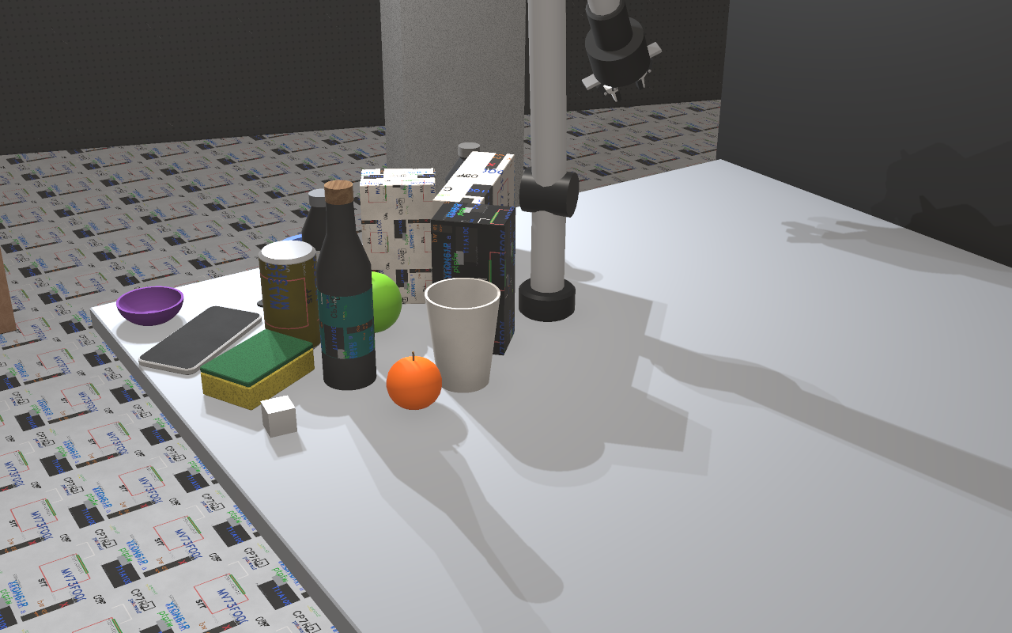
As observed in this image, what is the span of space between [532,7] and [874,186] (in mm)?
747

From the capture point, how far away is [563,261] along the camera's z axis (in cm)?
143.6

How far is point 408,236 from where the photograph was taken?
1.45 m

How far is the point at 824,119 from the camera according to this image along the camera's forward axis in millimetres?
1822

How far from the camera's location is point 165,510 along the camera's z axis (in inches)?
94.50

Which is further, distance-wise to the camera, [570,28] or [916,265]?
[570,28]

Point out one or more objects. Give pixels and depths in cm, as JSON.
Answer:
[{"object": "can", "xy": [290, 289], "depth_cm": 132.3}, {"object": "sponge", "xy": [257, 369], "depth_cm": 125.8}]

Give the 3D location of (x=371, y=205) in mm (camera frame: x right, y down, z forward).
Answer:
(-166, -137, 1429)

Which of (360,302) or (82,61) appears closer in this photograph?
(360,302)

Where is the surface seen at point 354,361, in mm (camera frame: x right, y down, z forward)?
(-167, 50, 1273)

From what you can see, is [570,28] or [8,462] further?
[570,28]

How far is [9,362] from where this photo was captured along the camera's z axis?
2.98m

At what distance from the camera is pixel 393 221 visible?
1.44 meters

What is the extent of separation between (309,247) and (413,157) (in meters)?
1.41

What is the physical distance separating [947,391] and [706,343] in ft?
0.91

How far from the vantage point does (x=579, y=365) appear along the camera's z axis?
1344 millimetres

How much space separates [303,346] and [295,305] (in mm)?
57

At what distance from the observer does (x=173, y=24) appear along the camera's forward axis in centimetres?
449.3
